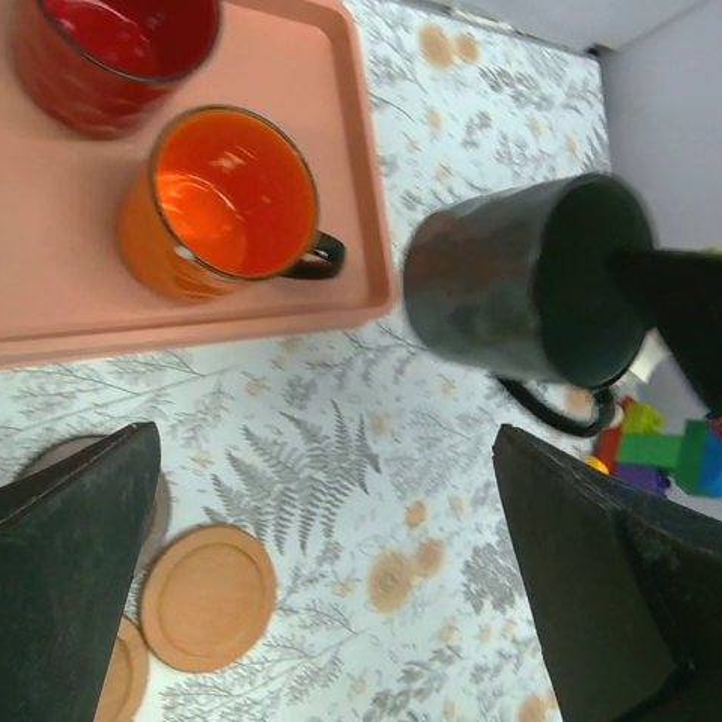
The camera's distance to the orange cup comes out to 36.3 centimetres.
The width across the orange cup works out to 10.5 centimetres.
